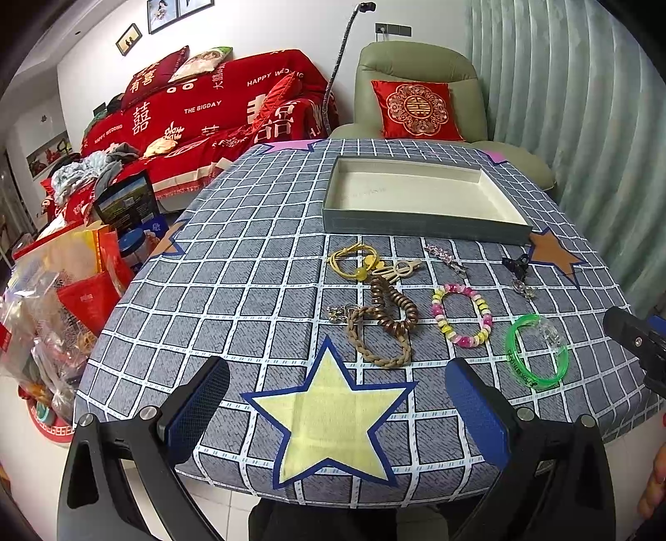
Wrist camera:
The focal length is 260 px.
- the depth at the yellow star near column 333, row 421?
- 16.4 centimeters
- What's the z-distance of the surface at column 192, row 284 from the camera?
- 27.4 centimeters
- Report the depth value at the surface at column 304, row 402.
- 17.5 centimeters
